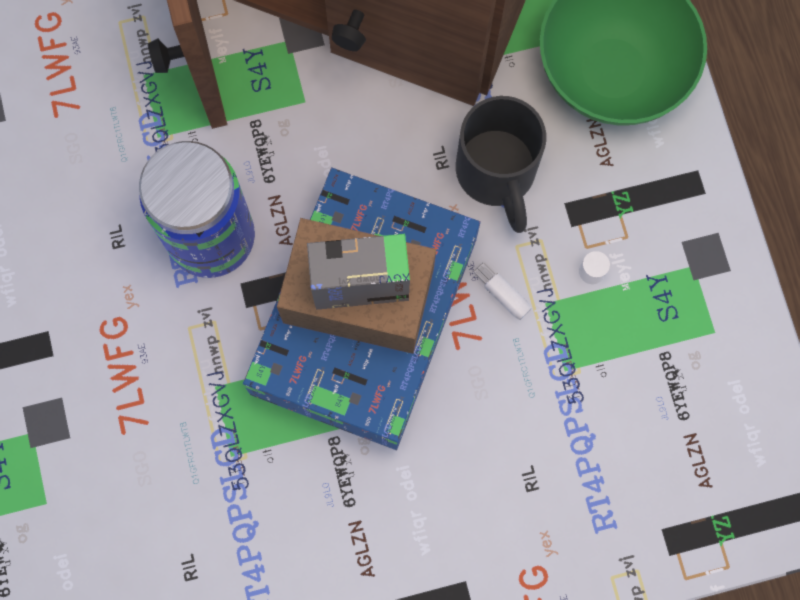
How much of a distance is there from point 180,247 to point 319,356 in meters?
0.137

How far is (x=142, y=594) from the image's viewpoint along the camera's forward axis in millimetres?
1045

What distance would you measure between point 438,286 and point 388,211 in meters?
0.074

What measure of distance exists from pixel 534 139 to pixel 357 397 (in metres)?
0.264

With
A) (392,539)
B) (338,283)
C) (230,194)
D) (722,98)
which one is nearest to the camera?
(338,283)

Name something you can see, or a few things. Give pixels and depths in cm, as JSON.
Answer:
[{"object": "box", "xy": [359, 271], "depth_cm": 91.2}, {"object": "jar", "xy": [197, 208], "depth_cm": 96.8}]

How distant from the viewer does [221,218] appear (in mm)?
978

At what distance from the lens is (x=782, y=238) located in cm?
206.2

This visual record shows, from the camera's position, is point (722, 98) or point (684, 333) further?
point (722, 98)

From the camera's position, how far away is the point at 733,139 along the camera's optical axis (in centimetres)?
209.8

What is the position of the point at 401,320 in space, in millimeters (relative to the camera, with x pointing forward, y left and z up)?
(972, -1, -15)

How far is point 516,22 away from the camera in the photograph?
45.39 inches

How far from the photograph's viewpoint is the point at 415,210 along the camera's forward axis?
41.51 inches

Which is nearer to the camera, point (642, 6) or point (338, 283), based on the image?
point (338, 283)

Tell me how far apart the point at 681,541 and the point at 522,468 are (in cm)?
14.0

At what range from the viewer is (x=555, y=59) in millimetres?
1127

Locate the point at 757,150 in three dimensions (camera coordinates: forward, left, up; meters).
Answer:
(2.094, -0.570, 0.238)

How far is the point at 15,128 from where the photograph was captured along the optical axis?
44.54 inches
